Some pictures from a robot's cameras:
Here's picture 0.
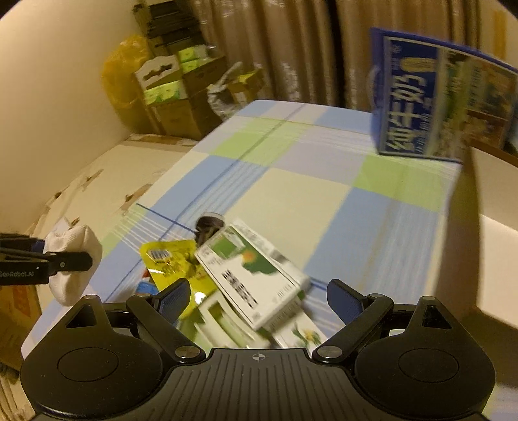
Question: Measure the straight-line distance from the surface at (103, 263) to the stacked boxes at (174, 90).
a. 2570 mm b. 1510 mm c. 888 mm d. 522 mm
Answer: c

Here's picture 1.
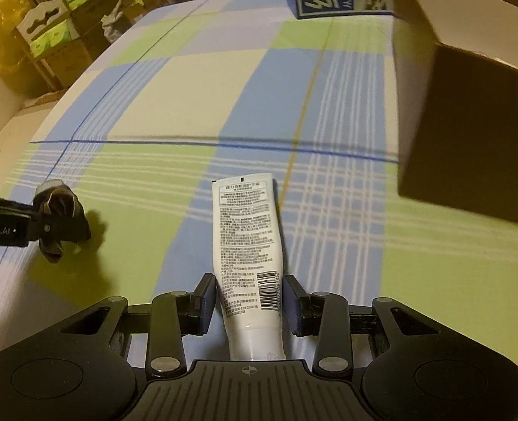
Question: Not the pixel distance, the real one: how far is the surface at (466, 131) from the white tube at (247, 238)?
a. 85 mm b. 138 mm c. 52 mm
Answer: b

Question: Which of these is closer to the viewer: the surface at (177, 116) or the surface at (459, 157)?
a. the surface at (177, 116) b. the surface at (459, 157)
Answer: b

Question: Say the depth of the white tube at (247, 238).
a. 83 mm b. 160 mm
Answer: b

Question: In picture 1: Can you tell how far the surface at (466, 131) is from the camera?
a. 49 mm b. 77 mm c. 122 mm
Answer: c

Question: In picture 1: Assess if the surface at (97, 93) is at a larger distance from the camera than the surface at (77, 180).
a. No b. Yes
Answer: b

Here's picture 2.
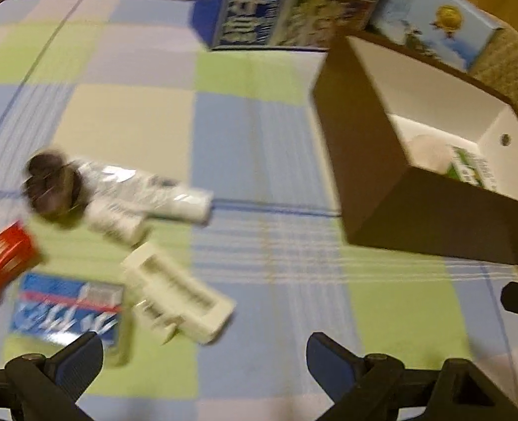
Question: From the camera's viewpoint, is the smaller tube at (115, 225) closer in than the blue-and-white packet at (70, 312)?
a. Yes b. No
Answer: b

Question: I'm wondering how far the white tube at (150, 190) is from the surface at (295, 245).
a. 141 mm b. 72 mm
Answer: a

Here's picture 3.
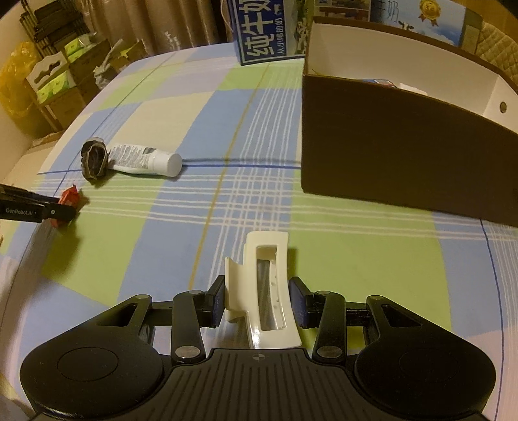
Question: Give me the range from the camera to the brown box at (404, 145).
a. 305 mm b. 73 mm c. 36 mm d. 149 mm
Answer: d

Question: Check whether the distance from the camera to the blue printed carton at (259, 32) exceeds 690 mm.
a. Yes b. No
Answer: b

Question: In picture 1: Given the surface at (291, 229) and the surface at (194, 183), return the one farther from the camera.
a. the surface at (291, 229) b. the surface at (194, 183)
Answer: b

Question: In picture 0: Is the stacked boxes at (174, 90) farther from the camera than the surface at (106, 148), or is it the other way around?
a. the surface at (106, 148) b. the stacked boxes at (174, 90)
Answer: a

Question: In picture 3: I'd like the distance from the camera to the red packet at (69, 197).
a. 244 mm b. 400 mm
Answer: a

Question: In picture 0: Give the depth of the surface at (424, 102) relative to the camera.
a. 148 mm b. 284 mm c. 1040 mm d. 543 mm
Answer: b

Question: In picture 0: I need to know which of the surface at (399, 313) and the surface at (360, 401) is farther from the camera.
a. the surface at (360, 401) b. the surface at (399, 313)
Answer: b

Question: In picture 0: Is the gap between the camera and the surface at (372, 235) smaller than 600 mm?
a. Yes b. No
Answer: a

